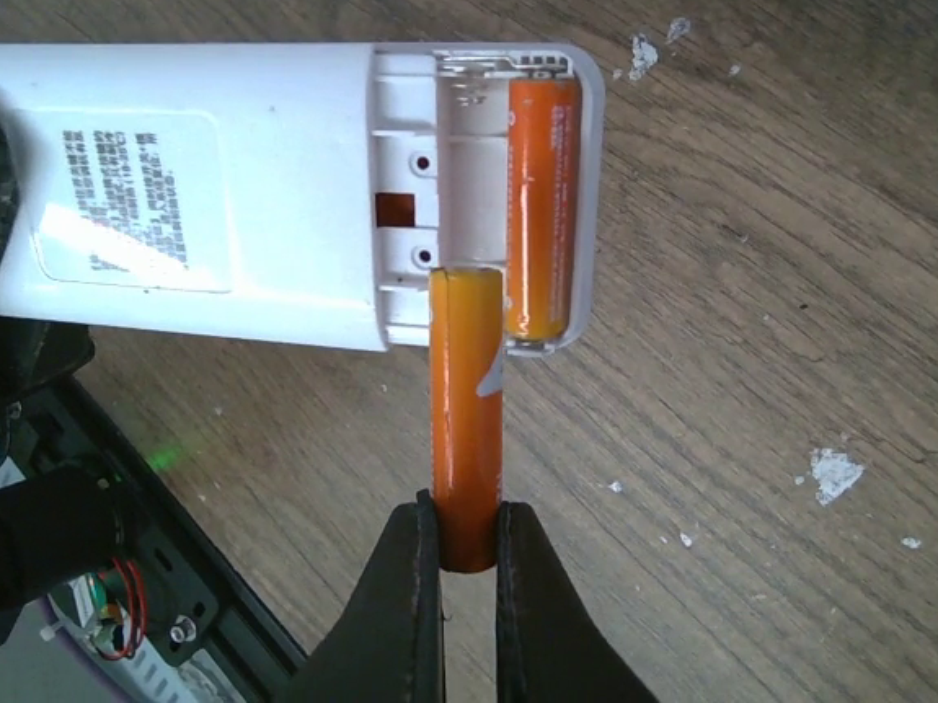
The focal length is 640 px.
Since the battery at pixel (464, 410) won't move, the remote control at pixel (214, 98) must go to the right in the image to meet it.
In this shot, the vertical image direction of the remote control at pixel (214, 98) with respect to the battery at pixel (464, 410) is up.
